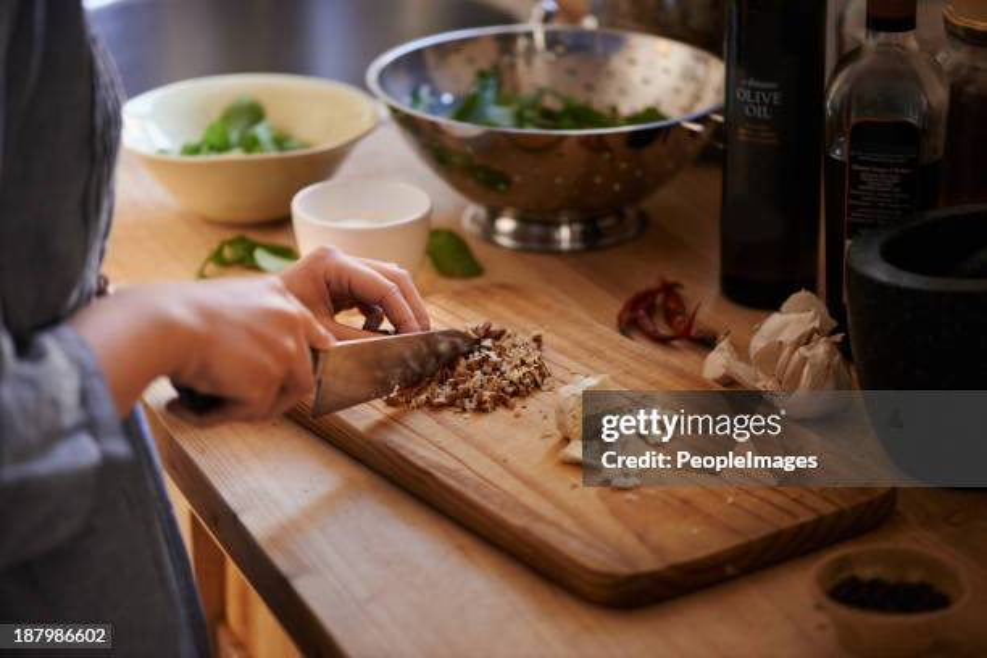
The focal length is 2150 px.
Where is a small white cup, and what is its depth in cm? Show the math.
Position in the image: (365, 220)
Edge pixels: (292, 210), (428, 228)
Size in pixels = √((428 - 292)² + (228 - 210)²) = 137 px
Real size ≈ 9.9 cm
Depth = focal length · real size / size in pixels = 2150 · 9.9 / 137 = 155.4 cm
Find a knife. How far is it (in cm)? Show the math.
Position in the image: (366, 368)
Edge pixels: (192, 410), (476, 342)
Size in pixels = √((476 - 192)² + (410 - 342)²) = 292 px
Real size ≈ 18.0 cm
Depth = focal length · real size / size in pixels = 2150 · 18.0 / 292 = 132.5 cm
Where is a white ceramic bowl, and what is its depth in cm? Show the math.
Position in the image: (239, 170)
Edge pixels: (129, 150), (374, 124)
Size in pixels = √((374 - 129)² + (150 - 124)²) = 246 px
Real size ≈ 19.7 cm
Depth = focal length · real size / size in pixels = 2150 · 19.7 / 246 = 172.2 cm
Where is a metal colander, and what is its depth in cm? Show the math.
Position in the image: (542, 160)
Edge pixels: (394, 115), (707, 134)
Size in pixels = √((707 - 394)² + (134 - 115)²) = 314 px
Real size ≈ 23.6 cm
Depth = focal length · real size / size in pixels = 2150 · 23.6 / 314 = 161.6 cm
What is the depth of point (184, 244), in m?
1.652
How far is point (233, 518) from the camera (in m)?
1.286
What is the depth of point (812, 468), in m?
1.262
